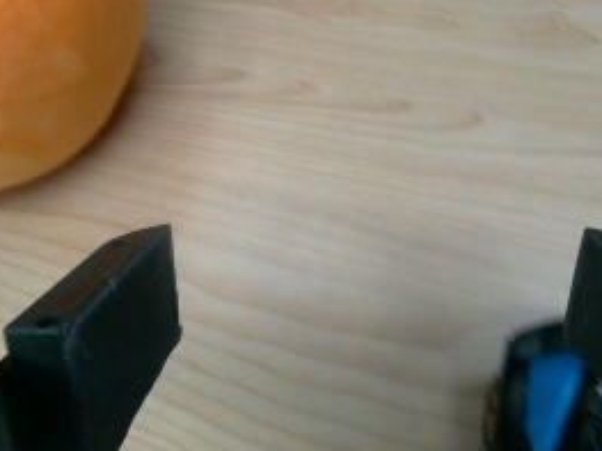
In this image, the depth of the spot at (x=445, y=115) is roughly 22.6 centimetres.
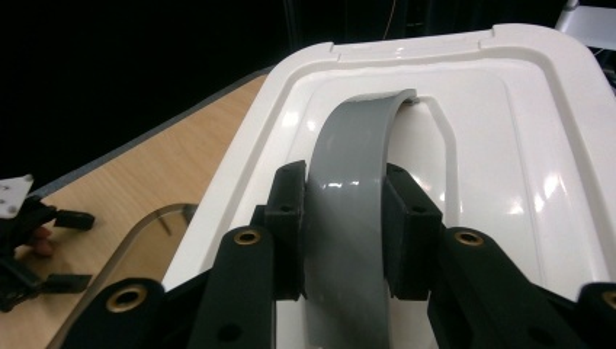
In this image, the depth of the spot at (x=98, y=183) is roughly 48.2 centimetres.
